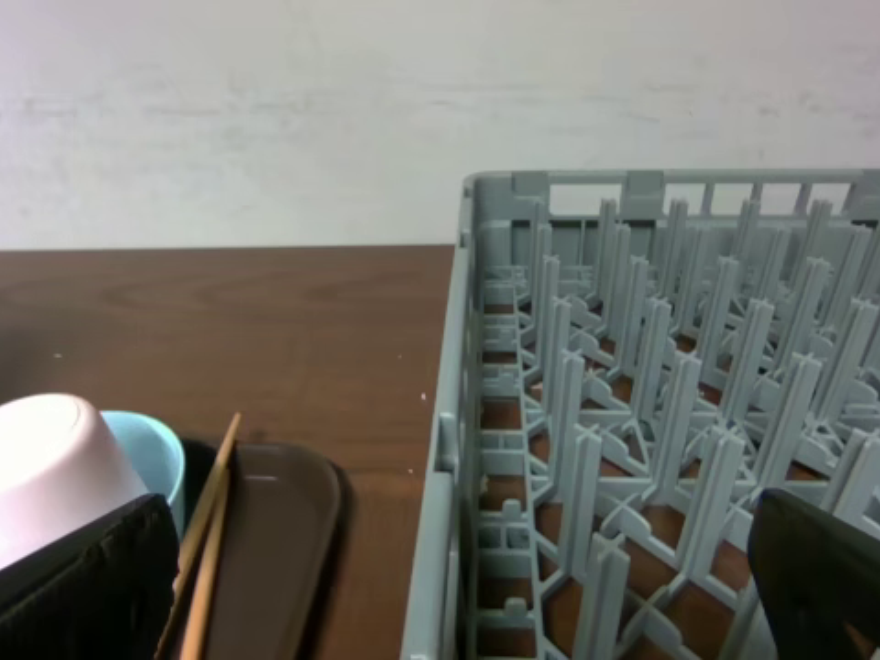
If you counted objects on each side of the photo's vertical midline, which side's count, left or right, would include the tray near (285, 483)?
Options: left | right
Answer:
left
If the image were rotated 180 degrees, which side would the pale round cup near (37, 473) be on, left or right?
Options: left | right
Answer:
right
Nudging the pale round cup sideways with fingers on its left side in the camera's view: away from the gripper or toward the gripper?
Options: toward the gripper | away from the gripper
Answer:
toward the gripper
